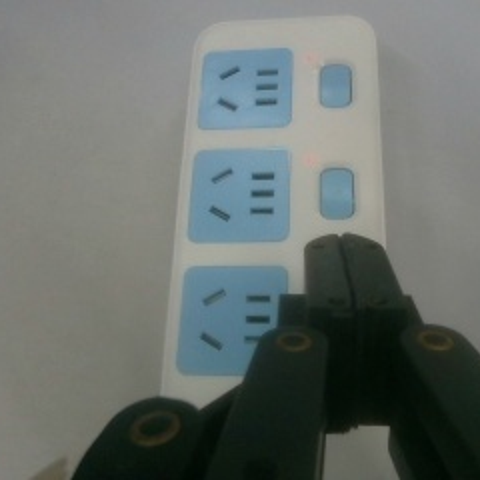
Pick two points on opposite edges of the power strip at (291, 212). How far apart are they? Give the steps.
Real size ~ 7.0 cm
Edges: (178, 201), (383, 221)
Size in the image = sqrt((383 - 178)**2 + (221 - 201)**2) = 206 px
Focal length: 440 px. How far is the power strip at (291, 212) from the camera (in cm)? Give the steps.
Distance from the camera = focal length * real size / size in the image = 440 * 7.0 / 206 = 15.0 cm
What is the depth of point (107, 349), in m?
0.167
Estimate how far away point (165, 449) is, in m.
0.053
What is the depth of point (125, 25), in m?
0.210
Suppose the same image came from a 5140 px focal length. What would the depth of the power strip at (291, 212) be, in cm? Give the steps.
Distance from the camera = focal length * real size / size in the image = 5140 * 7.0 / 206 = 174.7 cm
